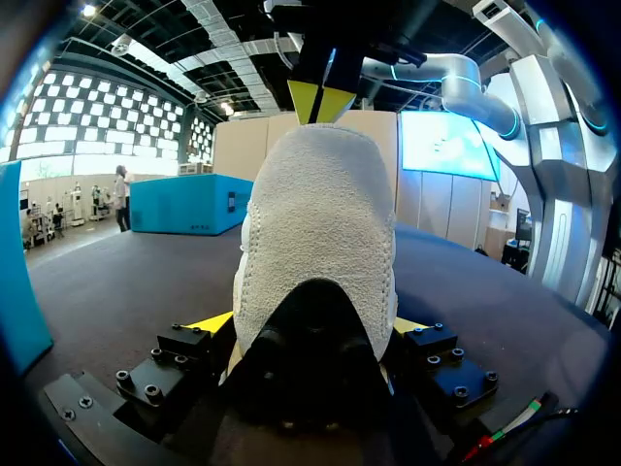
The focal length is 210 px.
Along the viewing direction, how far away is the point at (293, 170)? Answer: Approximately 87 mm.
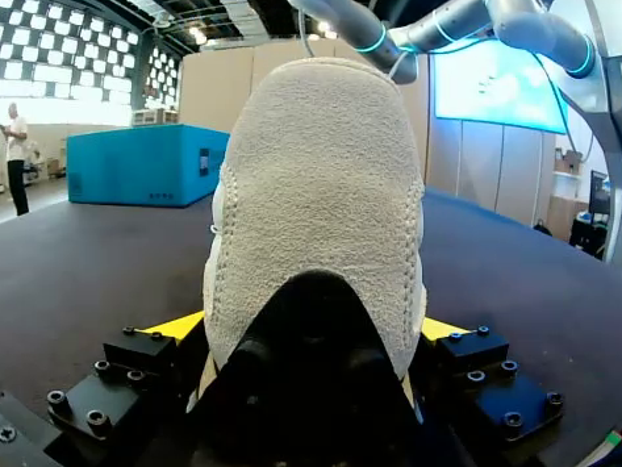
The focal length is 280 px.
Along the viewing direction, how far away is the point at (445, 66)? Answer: Approximately 1619 mm.
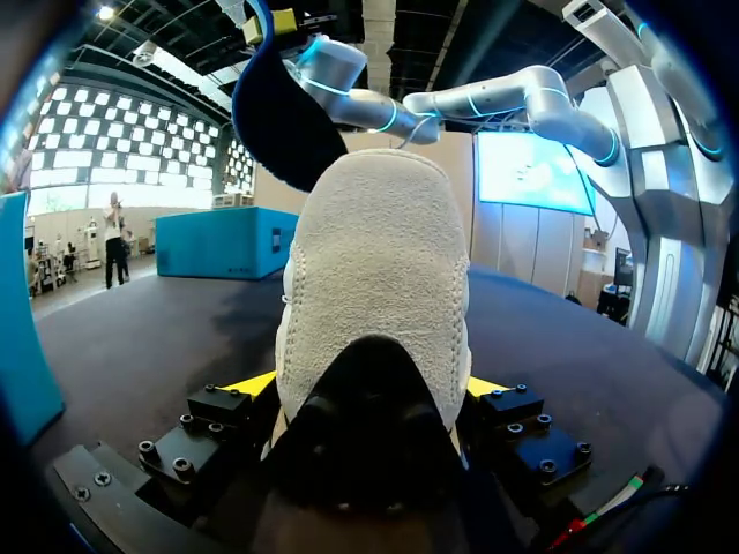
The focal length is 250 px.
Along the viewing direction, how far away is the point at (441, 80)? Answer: Approximately 3496 mm.
